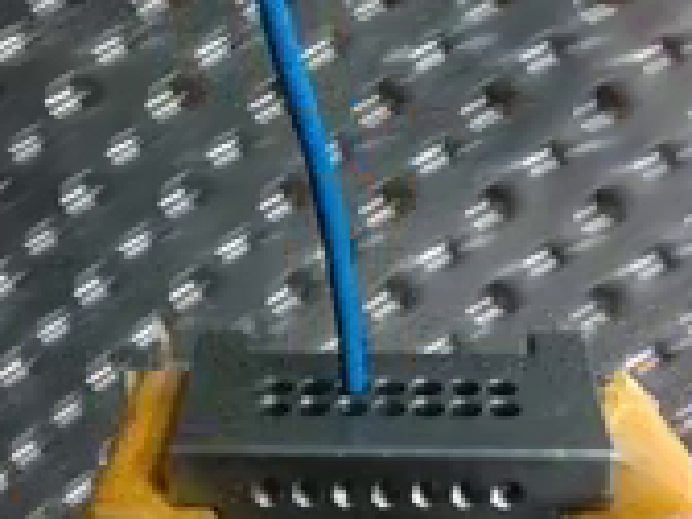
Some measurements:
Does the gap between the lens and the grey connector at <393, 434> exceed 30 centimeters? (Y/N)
N

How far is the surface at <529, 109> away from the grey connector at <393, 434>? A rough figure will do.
Looks like 12 centimeters.

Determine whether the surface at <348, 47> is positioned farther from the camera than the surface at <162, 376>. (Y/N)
Y

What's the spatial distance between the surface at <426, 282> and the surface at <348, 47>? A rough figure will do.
Best guess: 5 centimeters.

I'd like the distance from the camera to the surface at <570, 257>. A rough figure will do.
It's 23 centimeters away.

